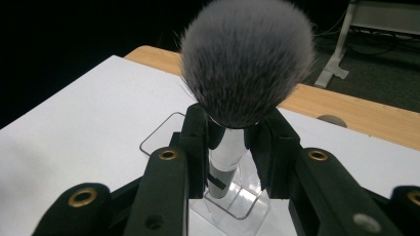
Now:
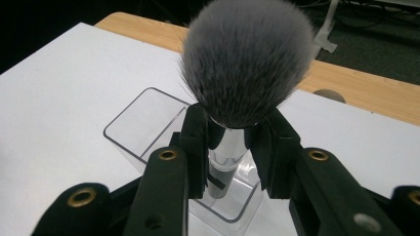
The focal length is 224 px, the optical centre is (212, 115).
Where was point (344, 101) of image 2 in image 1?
[346, 125]
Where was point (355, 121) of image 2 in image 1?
[354, 143]
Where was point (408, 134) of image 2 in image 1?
[403, 156]
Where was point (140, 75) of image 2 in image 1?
[164, 100]
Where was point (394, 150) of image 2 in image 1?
[390, 170]
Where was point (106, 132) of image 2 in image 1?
[141, 147]
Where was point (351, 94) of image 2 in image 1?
[352, 120]
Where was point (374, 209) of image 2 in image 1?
on the gripper
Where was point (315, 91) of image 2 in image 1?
[318, 117]
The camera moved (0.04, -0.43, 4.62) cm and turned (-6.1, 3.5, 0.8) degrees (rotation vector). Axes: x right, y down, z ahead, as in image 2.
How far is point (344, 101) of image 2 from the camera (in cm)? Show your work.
In image 1: (346, 125)
Lens distortion: small
With the camera's turn undone = (346, 125) rotated by (6.1, -3.5, -0.8) degrees = (328, 99)
Disparity in x = 328 − 344 = -16 px
Pixels from centre = 328 − 212 = 116 px
Depth = (focal length × move right − pixels from centre × move ahead) ÷ disparity = (224 × 0.04 − 116 × 4.62) ÷ (-16) = (8.96 − 535.92) ÷ (-16) = -526.96 ÷ (-16) = 32.9 cm
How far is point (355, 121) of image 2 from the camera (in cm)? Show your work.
In image 1: (354, 143)
Lens distortion: small
With the camera's turn undone = (354, 143) rotated by (6.1, -3.5, -0.8) degrees = (335, 117)
Disparity in x = 335 − 355 = -20 px
Pixels from centre = 335 − 212 = 123 px
Depth = (focal length × move right − pixels from centre × move ahead) ÷ disparity = (224 × 0.04 − 123 × 4.62) ÷ (-20) = (8.96 − 568.26) ÷ (-20) = -559.3 ÷ (-20) = 28.0 cm
